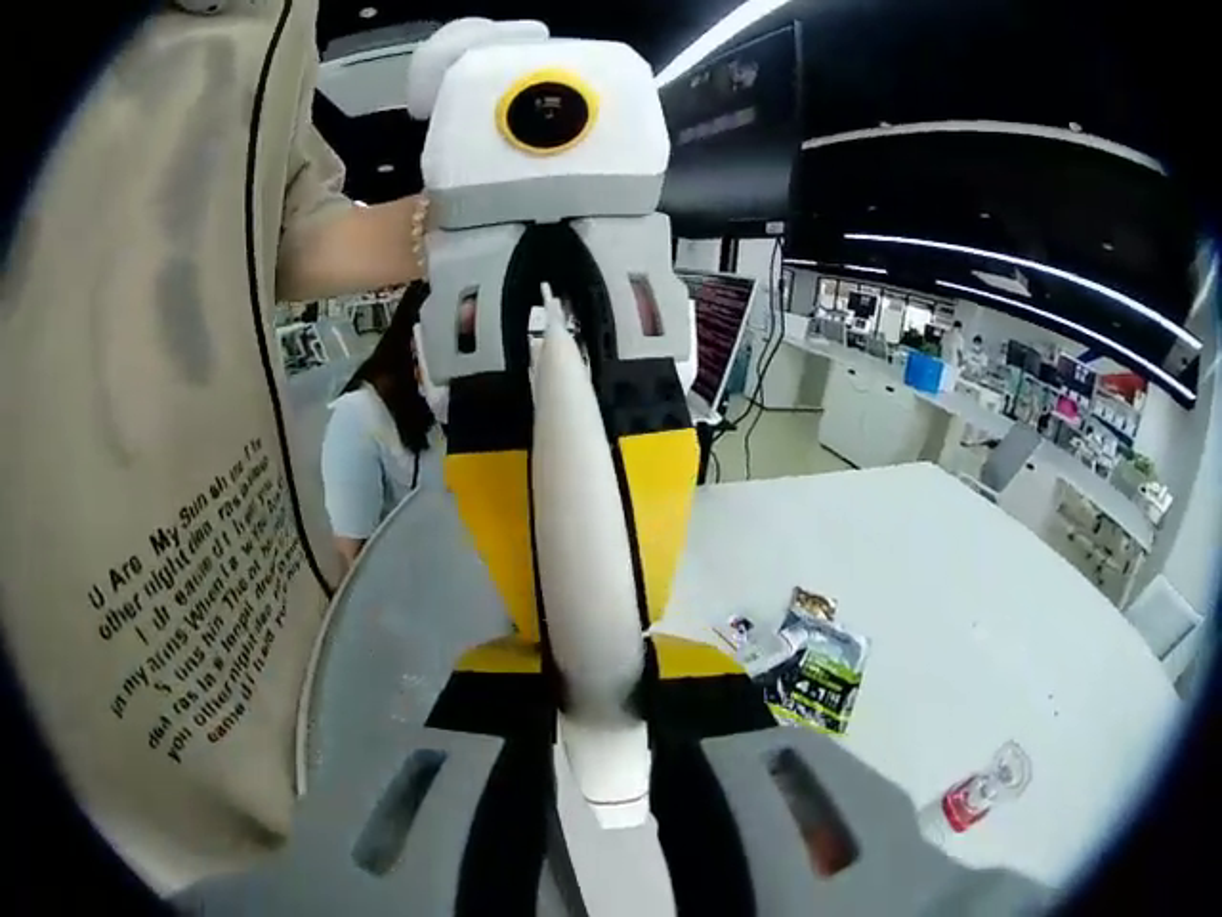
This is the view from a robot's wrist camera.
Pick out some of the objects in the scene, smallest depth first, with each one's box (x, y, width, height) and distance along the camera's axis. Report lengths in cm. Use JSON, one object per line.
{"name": "black green snack packet", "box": [766, 615, 103, 121], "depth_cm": 31.9}
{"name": "black monitor", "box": [676, 271, 80, 140], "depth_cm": 63.1}
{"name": "blue box", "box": [903, 352, 42, 42], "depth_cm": 203.9}
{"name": "white cabinet", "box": [819, 363, 111, 105], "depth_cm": 242.9}
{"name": "white cabinet", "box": [747, 332, 61, 77], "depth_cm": 349.1}
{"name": "black monitor", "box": [848, 292, 28, 27], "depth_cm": 446.1}

